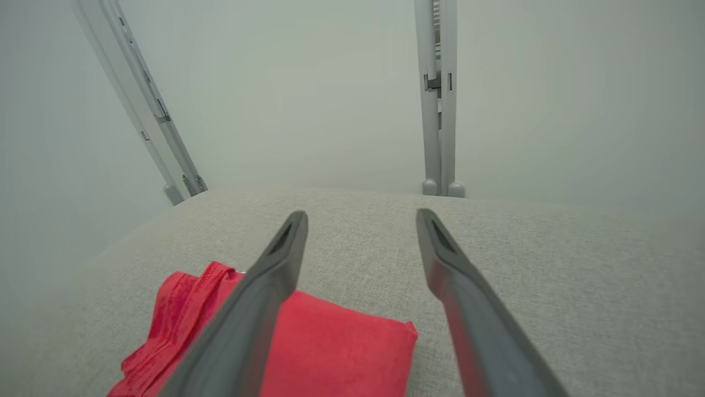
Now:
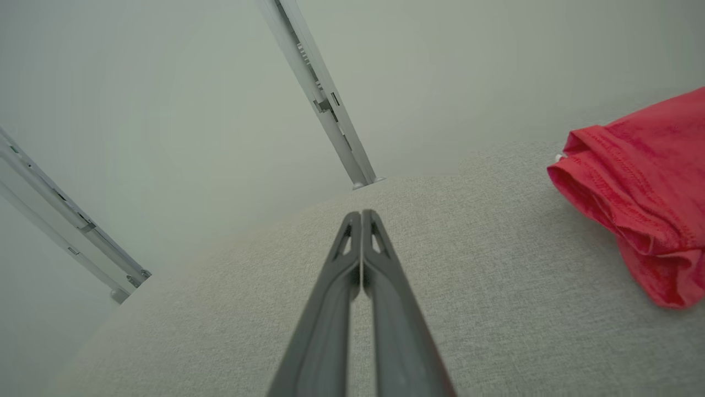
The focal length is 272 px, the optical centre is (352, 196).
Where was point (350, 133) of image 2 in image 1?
[448, 125]
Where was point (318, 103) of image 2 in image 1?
[428, 80]
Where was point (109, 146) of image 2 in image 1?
[204, 49]
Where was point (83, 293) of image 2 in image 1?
[142, 177]
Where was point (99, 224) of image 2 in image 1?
[173, 119]
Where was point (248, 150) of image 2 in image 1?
[333, 102]
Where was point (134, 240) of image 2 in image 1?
[198, 146]
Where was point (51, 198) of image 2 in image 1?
[140, 80]
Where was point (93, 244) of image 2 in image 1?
[164, 136]
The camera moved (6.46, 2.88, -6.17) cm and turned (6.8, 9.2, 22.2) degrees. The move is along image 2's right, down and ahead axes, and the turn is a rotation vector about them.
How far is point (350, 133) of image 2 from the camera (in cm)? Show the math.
Match in image 1: (448, 125)
Lens distortion: small
Without the rotation = (448, 125) rotated by (-6.8, -9.2, -22.2) degrees = (375, 139)
Disparity in x = 375 − 350 = 25 px
Pixels from centre = 375 − 352 = 23 px
Depth = (focal length × move right − pixels from centre × move ahead) / disparity = (272 × 6.46 − 23 × (-6.17)) / 25 = (1757.12 − (-141.91)) / 25 = 1899.03 / 25 = 76.0 cm
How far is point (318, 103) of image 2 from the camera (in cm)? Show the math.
Match in image 1: (428, 80)
Lens distortion: small
Without the rotation = (428, 80) rotated by (-6.8, -9.2, -22.2) degrees = (341, 107)
Disparity in x = 341 − 318 = 23 px
Pixels from centre = 341 − 352 = -11 px
Depth = (focal length × move right − pixels from centre × move ahead) / disparity = (272 × 6.46 − (-11) × (-6.17)) / 23 = (1757.12 − 67.87) / 23 = 1689.25 / 23 = 73.4 cm
